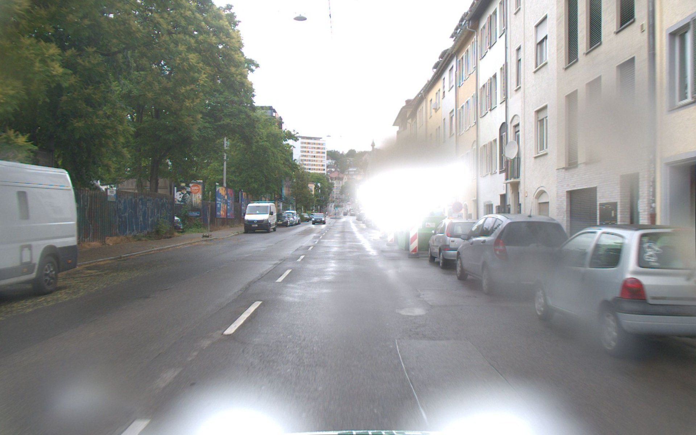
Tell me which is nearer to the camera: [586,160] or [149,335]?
[149,335]

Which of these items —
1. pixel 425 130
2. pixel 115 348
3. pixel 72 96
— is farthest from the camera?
pixel 425 130

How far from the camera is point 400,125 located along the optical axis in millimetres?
75314

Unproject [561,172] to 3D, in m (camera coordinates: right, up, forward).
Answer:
(7.25, 1.40, 20.44)

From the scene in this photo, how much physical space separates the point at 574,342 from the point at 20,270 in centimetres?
933

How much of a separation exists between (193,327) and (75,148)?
1411 cm

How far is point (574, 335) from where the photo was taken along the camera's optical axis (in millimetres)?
7861

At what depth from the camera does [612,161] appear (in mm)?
16465

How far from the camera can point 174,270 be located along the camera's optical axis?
15.5 meters

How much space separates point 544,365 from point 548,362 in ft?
0.48

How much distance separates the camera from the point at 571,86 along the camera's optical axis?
1956cm

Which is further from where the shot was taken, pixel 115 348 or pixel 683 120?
pixel 683 120

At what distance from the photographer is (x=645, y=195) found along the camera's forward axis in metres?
14.7

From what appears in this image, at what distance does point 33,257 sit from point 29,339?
12.9 ft

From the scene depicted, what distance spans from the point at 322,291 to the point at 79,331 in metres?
4.89

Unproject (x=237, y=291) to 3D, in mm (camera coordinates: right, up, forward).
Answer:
(-2316, -1467, 11681)

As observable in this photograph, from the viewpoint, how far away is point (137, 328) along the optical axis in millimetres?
7898

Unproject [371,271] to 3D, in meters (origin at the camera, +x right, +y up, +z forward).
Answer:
(0.48, -1.46, 15.51)

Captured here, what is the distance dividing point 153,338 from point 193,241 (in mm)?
22388

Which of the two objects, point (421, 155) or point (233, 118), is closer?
point (233, 118)

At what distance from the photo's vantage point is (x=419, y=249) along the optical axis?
2149 cm

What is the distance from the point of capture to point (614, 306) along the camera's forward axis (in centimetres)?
680

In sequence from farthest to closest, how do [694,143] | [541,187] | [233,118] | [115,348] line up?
[233,118] > [541,187] > [694,143] > [115,348]
